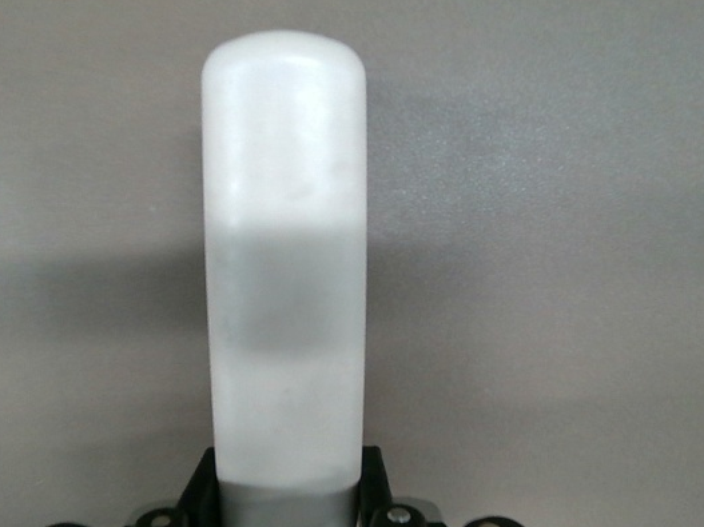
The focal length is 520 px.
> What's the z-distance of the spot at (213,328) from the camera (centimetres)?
Roughly 11.4 centimetres.
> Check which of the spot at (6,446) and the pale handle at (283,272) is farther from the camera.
The spot at (6,446), it's more distant.
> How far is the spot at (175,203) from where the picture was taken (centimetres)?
Maybe 16.3 centimetres.
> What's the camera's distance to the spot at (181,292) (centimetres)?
Estimated at 16.6 centimetres.
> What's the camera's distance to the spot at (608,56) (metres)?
It's 0.159 metres away.
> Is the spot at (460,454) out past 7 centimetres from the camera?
Yes
